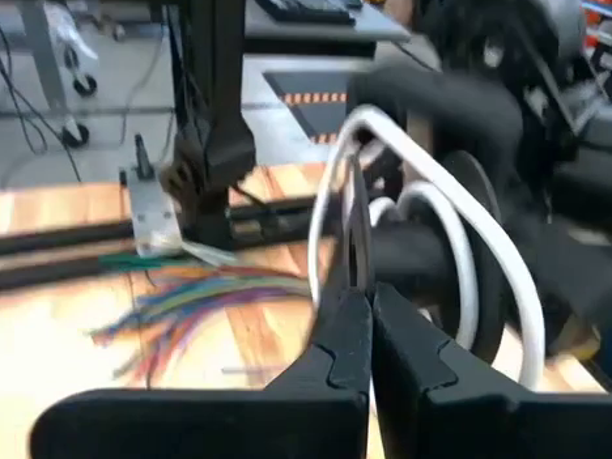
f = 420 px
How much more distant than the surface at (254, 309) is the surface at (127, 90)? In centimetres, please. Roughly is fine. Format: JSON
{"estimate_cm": 200}

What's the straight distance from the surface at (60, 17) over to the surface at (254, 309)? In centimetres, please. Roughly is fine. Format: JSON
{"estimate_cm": 205}

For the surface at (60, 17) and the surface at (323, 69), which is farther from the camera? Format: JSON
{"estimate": "surface at (323, 69)"}

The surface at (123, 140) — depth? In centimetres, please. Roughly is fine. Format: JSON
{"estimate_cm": 207}

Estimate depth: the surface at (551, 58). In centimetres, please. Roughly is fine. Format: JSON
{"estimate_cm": 18}

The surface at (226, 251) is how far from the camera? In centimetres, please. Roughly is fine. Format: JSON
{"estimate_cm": 53}

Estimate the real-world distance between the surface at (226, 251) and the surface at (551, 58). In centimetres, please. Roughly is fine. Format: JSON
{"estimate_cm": 41}

